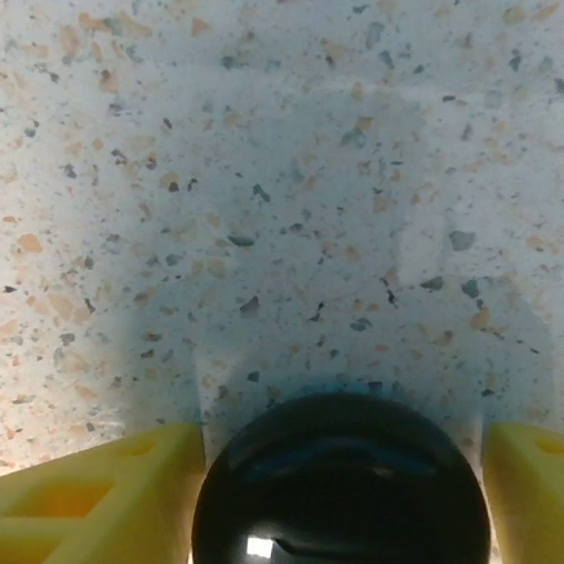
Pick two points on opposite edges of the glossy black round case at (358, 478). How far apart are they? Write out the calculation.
Physical size ≈ 4.3 cm
Edges: (207, 478), (475, 478)
Apparent size = 475 − 207 = 268 px
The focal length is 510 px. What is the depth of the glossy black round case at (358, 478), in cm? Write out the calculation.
Depth = focal length × physical size / apparent size = 510 × 4.3 / 268 = 8.2 cm
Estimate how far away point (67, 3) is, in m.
0.079
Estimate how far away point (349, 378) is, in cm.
9.2
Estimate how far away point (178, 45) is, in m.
0.080
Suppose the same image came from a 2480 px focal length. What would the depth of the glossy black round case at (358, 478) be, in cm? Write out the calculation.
Depth = focal length × physical size / apparent size = 2480 × 4.3 / 268 = 39.8 cm
